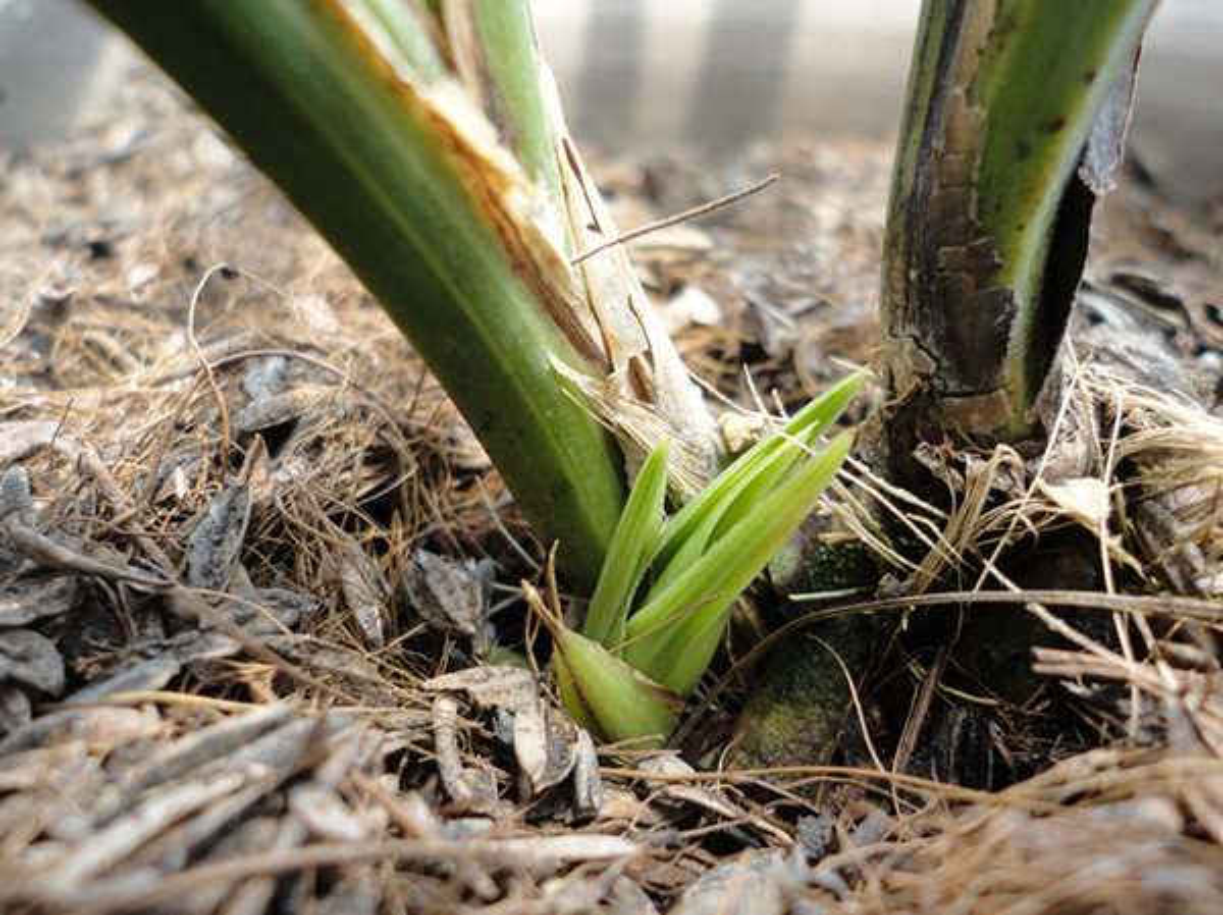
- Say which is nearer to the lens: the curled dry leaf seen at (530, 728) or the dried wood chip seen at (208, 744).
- the dried wood chip
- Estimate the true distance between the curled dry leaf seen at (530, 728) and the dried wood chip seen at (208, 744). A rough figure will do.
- roughly 5 centimeters
